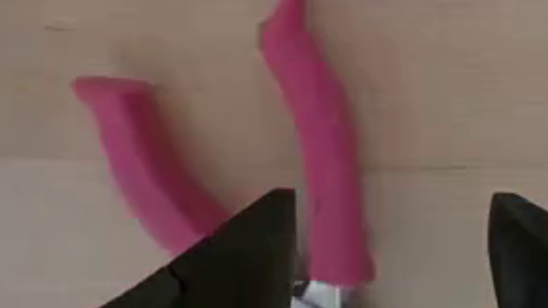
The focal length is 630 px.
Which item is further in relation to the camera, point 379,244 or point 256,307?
point 379,244

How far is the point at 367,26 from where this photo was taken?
0.531ft

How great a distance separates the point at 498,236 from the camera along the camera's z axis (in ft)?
0.324

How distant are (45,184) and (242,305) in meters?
0.132

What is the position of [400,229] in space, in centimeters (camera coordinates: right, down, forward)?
(3.5, 2.1, 17.4)

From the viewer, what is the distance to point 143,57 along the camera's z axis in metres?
0.174

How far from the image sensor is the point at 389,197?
0.172 meters

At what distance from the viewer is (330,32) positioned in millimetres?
164

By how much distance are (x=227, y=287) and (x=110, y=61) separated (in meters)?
0.119

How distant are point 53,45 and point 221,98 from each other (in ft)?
0.159

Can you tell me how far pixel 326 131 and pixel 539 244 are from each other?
78mm

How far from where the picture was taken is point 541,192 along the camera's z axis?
0.165m

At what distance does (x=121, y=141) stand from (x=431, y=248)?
8.9 cm

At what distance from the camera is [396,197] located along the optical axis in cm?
17.2

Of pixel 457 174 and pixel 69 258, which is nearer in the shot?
pixel 457 174

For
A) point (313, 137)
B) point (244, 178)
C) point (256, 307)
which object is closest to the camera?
point (256, 307)

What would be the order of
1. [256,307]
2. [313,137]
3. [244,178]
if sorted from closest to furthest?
1. [256,307]
2. [313,137]
3. [244,178]

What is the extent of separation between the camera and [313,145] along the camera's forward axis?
0.514ft

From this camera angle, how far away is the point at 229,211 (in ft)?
0.595

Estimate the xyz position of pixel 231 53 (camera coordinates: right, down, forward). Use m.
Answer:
(-0.011, -0.027, 0.170)

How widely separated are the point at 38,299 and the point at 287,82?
4.06 inches

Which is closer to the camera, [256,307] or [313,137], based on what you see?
[256,307]

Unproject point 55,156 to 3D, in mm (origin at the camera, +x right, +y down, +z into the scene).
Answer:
(-61, 0, 186)
